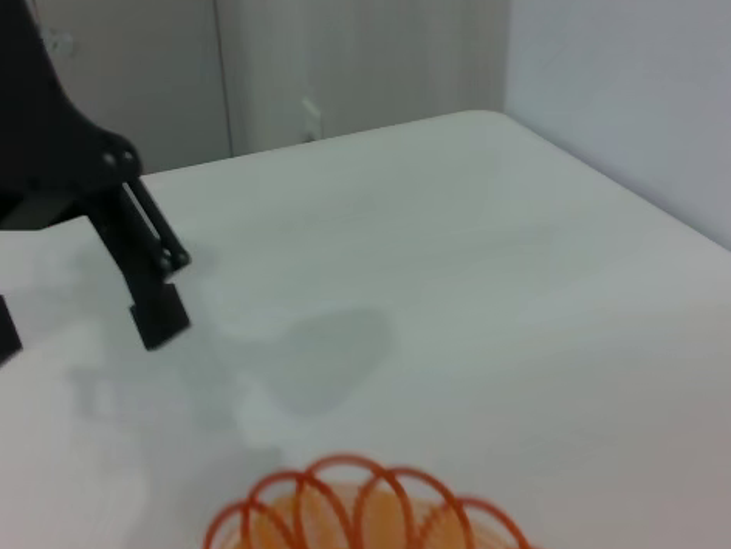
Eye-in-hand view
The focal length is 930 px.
the spot at (366, 154) camera distance (inches): 30
camera-nearest of the spot at (617, 8) and the spot at (264, 317): spot at (264, 317)
the spot at (120, 493) depth from viewpoint (inches): 17
farther object (the spot at (513, 391) | the spot at (347, 238)): spot at (347, 238)
the spot at (356, 529) depth estimate (inches): 15
direct distance the spot at (120, 493)–the spot at (264, 317) (inches): 6
